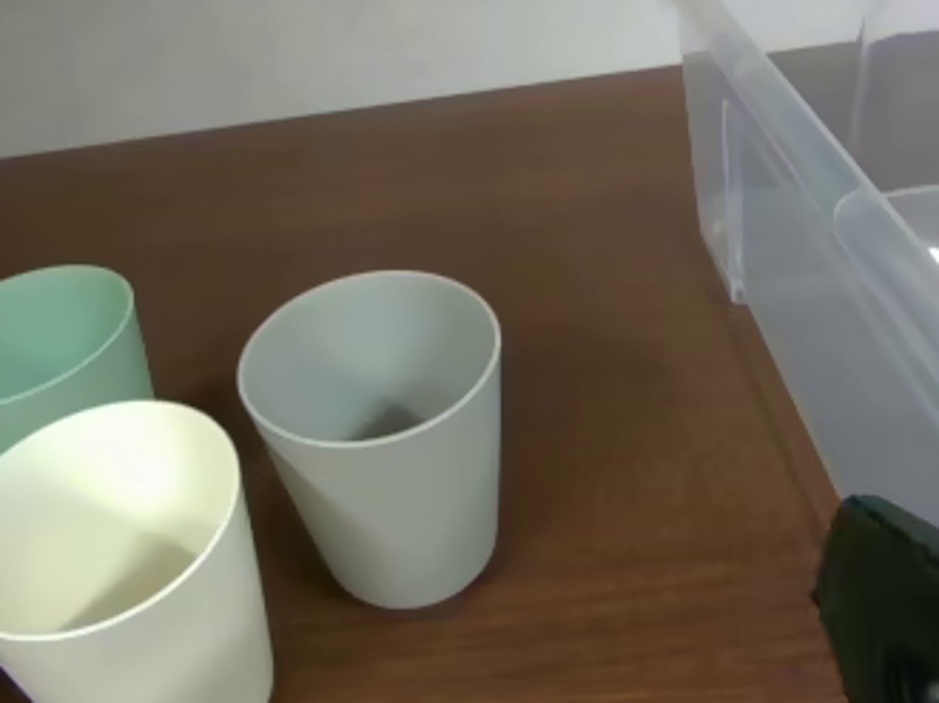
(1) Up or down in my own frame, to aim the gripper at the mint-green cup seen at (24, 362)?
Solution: down
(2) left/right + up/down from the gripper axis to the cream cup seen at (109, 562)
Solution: left: 0.083 meters, down: 0.140 meters
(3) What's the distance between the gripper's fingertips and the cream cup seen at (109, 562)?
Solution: about 0.210 meters
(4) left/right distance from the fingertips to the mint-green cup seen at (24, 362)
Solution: left: 0.136 meters
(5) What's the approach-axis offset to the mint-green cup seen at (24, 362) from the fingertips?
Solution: about 0.216 meters
